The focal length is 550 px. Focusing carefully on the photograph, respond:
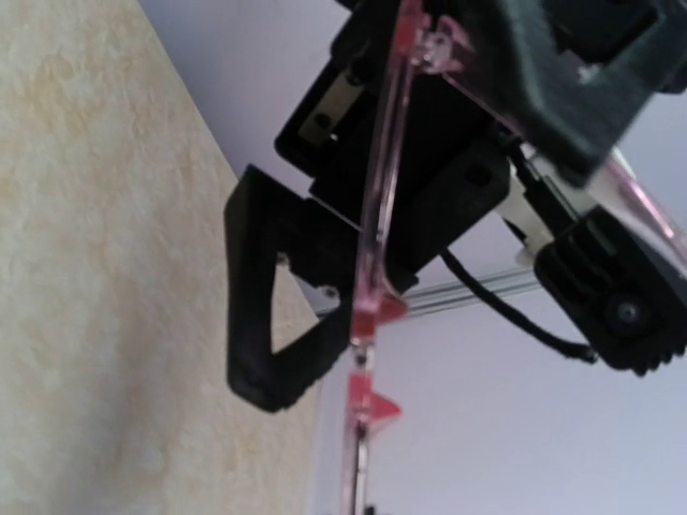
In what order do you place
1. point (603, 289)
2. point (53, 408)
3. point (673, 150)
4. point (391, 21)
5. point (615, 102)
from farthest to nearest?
1. point (673, 150)
2. point (53, 408)
3. point (603, 289)
4. point (391, 21)
5. point (615, 102)

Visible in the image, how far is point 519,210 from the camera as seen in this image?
0.188 meters

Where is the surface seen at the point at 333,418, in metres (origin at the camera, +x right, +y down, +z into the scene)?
(-0.007, 0.240, 0.799)

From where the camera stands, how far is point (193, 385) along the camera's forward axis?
19.89 inches

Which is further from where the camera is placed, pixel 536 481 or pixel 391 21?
pixel 536 481

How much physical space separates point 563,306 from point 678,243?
0.042 meters

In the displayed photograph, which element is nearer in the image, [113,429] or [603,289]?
[603,289]

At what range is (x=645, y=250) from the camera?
151mm

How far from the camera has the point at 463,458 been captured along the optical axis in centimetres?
68.6

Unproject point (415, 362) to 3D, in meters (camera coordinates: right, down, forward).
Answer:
(0.120, 0.160, 0.831)

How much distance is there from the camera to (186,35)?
625 millimetres

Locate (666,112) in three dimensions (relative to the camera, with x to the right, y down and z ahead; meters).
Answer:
(0.440, -0.196, 0.656)

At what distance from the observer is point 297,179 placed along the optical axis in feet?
2.533

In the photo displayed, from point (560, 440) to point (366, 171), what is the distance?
0.608 metres

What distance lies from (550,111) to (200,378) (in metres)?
0.499

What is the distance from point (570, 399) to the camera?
2.264ft

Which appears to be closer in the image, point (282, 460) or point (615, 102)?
point (615, 102)

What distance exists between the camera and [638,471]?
0.585 metres

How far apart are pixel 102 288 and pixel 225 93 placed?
0.357m

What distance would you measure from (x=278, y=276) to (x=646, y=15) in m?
0.683

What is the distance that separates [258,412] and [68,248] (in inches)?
12.32

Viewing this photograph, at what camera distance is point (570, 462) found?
0.627 m

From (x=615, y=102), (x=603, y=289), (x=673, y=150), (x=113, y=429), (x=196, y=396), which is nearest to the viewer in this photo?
(x=615, y=102)
